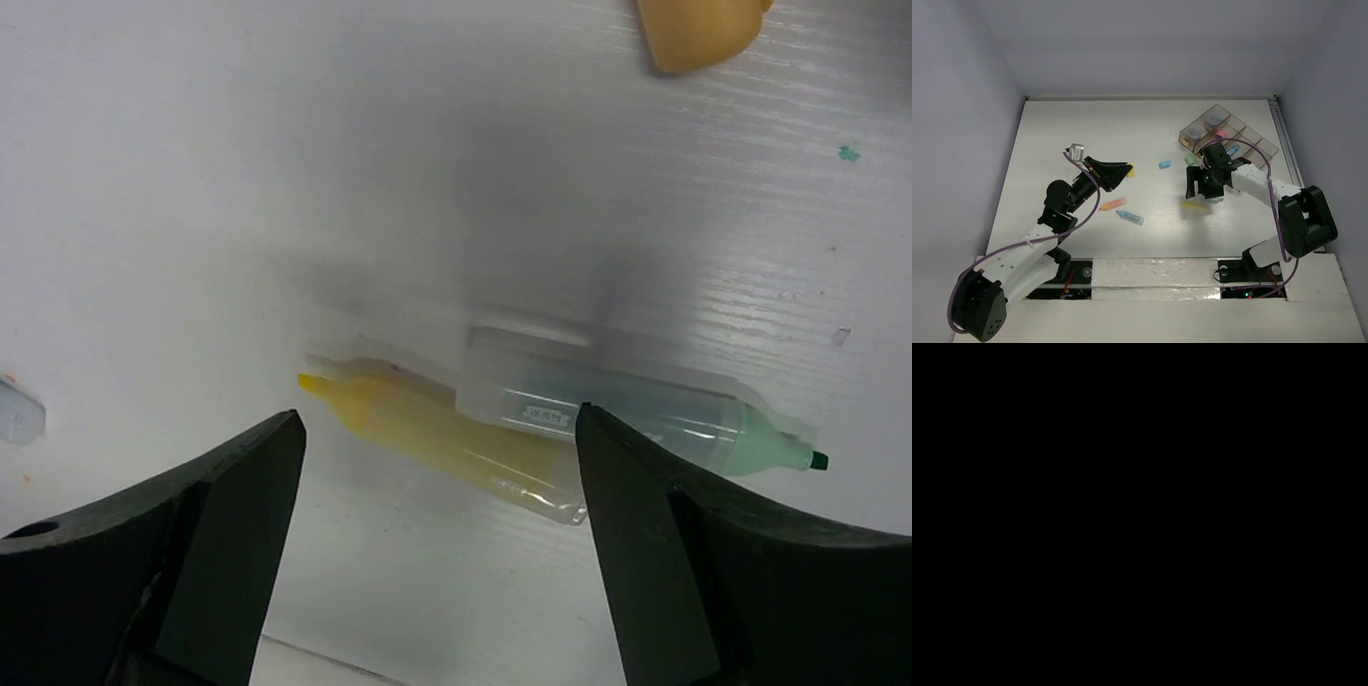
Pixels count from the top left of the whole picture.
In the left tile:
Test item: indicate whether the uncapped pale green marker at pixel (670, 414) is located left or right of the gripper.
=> right
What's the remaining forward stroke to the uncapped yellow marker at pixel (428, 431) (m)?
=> 0.017
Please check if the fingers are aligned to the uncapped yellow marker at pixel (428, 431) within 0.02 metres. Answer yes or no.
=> no
